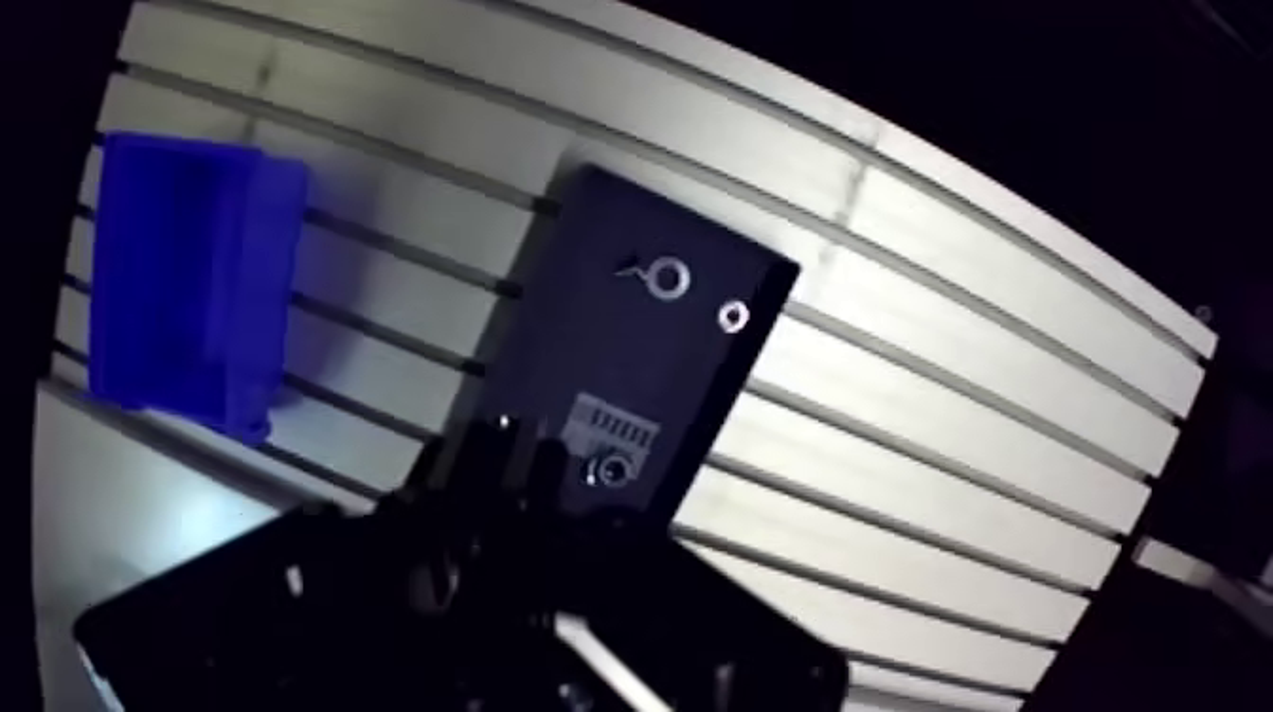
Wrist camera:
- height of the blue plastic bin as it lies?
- About 77 millimetres
